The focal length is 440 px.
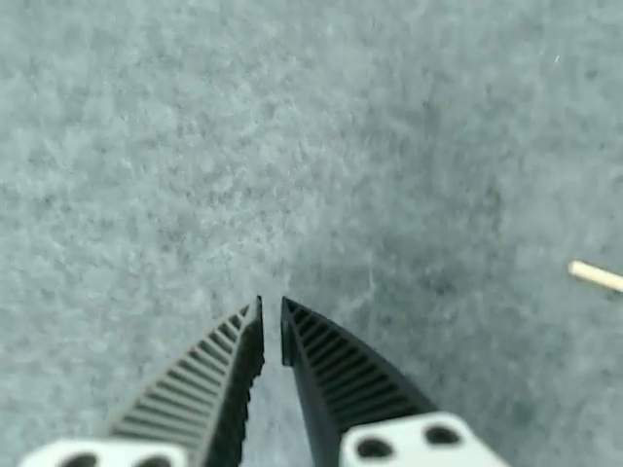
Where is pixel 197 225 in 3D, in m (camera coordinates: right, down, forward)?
(-0.047, -0.003, 0.186)

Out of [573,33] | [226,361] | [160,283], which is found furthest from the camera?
[573,33]

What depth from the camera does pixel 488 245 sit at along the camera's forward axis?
19.4cm

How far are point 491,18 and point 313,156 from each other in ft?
0.411

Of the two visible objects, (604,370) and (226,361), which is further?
(604,370)

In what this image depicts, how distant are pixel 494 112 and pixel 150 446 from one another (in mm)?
207

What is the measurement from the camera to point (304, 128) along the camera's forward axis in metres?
0.202

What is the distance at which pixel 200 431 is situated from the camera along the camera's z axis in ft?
0.260

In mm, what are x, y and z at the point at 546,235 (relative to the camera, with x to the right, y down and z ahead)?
(106, 1, 197)

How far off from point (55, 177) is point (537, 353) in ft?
0.702

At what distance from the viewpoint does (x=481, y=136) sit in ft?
0.691

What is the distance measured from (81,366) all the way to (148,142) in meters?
0.097

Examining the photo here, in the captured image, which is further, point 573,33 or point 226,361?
point 573,33

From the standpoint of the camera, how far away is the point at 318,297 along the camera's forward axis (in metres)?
0.179

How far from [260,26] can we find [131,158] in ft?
0.281

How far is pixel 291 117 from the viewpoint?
0.203 m

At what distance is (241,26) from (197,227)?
0.098m

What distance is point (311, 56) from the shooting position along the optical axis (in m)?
0.207

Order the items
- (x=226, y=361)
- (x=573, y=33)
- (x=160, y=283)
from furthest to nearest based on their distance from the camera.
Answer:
(x=573, y=33), (x=160, y=283), (x=226, y=361)

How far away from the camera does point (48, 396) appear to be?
0.550ft

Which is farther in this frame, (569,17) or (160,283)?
(569,17)

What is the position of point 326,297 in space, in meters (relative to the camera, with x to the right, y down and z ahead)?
(0.007, 0.026, 0.180)

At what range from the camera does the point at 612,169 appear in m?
0.209
